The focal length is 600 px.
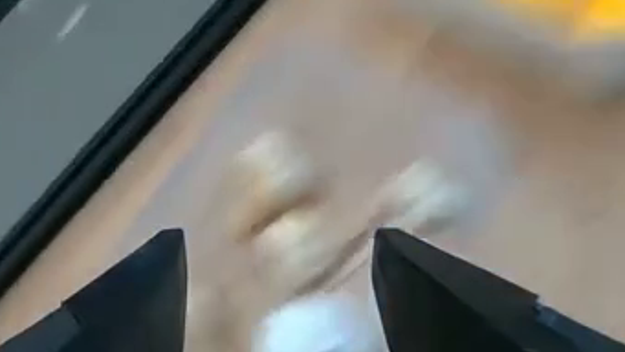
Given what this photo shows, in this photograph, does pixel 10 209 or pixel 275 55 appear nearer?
pixel 275 55

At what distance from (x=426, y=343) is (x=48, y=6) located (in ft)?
5.451

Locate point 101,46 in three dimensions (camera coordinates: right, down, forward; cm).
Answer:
(-53.4, -32.8, 144.1)

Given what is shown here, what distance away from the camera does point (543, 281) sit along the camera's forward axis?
1.115 feet

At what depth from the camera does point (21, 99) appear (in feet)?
4.647

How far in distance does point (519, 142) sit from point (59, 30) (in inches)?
55.25

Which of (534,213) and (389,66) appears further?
(389,66)

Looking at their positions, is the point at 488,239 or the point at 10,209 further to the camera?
the point at 10,209

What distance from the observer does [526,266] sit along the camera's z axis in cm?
34.3

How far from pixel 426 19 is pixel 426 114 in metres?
0.069

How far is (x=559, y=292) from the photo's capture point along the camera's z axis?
337 millimetres

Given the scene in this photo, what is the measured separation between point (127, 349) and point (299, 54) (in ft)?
1.163

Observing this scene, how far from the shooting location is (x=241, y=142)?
38.9cm

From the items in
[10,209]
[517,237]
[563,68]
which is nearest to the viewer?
[517,237]

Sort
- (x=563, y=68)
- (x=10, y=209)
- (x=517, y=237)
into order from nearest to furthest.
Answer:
1. (x=517, y=237)
2. (x=563, y=68)
3. (x=10, y=209)

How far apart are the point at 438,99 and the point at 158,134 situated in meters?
0.184

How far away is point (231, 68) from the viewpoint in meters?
0.407

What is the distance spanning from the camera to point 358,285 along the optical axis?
0.350 m

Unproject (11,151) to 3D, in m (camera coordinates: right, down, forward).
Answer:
(-0.739, -0.060, 1.372)

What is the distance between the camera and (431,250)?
0.325 ft

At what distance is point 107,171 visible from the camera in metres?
0.389

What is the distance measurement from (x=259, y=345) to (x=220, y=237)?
0.071 m

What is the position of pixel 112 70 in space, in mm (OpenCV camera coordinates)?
(-496, -261, 1415)
